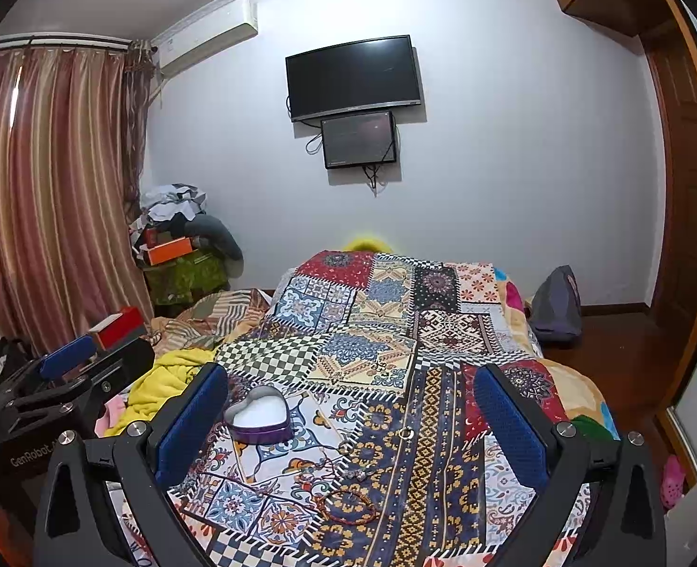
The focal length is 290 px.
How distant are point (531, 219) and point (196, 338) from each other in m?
1.744

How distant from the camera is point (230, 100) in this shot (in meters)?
1.525

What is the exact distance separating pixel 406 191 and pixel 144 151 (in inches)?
81.57

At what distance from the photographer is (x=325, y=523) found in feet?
0.752

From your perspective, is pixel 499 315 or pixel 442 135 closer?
pixel 499 315

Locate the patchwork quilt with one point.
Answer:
(404, 341)

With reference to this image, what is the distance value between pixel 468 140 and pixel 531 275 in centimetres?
86.5

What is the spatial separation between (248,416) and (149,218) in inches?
67.03

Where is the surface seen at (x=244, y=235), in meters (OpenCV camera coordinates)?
(-0.699, -0.322, 1.859)

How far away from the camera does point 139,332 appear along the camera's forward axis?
1108 mm

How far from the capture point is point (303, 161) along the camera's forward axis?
159.0 centimetres

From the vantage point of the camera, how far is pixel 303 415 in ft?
1.327

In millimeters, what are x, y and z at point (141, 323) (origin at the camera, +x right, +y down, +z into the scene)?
(-991, 190, 1137)

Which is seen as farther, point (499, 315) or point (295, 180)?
point (295, 180)

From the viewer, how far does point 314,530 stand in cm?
21.5

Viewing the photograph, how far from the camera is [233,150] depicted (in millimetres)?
1652

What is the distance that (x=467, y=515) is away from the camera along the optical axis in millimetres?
207

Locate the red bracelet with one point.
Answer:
[349, 506]
